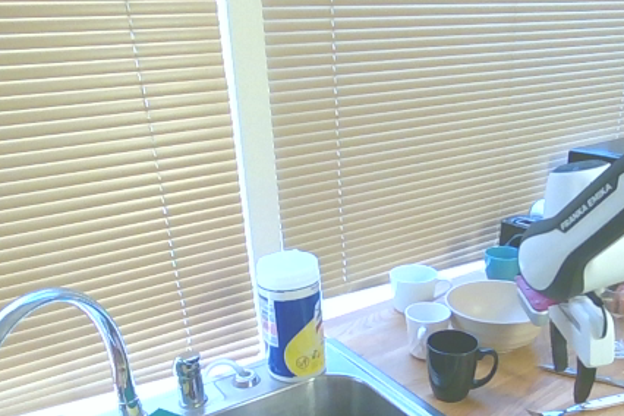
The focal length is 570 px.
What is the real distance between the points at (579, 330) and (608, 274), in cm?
14.8
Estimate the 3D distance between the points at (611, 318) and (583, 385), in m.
0.138
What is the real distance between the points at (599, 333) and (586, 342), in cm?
2.0
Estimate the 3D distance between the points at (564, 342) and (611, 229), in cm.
39.1
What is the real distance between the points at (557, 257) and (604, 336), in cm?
17.8
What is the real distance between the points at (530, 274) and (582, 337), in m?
0.163
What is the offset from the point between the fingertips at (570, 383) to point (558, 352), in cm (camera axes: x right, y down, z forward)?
-0.9, -4.6, 2.2
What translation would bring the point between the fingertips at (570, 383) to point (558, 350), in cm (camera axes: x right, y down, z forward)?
-1.0, -4.8, 2.0
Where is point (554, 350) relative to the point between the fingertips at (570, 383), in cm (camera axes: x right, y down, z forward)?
-1.7, -4.8, 2.0
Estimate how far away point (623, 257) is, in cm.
64.3
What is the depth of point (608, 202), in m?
0.550
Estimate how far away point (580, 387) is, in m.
0.832
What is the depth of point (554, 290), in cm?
65.2
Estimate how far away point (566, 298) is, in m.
0.654
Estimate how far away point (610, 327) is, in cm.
73.8
